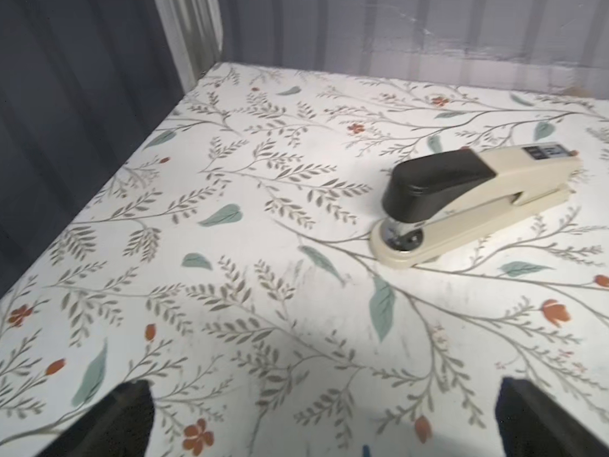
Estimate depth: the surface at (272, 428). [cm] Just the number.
19.1

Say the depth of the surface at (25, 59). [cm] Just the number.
27.4

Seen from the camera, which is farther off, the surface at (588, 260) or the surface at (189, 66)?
surface at (189, 66)

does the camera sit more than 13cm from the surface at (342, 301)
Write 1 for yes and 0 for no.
1

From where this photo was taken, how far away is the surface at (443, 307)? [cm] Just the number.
22.0

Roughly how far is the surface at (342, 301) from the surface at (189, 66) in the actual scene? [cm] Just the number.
35.4

